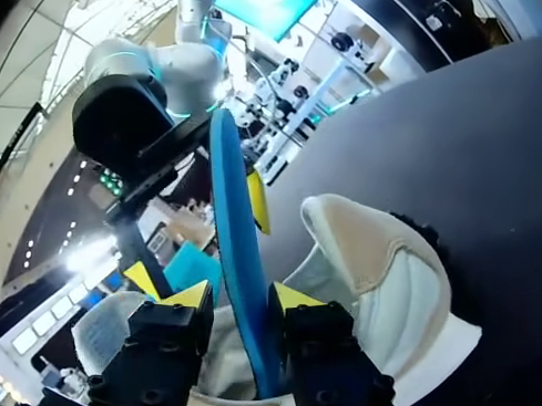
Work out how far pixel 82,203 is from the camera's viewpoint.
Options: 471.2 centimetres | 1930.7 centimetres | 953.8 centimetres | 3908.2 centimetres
471.2 centimetres
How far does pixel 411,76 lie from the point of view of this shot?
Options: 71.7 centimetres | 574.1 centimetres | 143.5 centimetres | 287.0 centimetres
143.5 centimetres
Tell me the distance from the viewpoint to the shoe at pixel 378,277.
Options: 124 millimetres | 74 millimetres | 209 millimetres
74 millimetres
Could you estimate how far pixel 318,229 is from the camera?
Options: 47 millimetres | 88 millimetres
88 millimetres
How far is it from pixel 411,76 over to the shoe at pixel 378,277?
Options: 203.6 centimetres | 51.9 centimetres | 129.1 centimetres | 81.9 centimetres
203.6 centimetres
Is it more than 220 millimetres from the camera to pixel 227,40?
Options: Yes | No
Yes
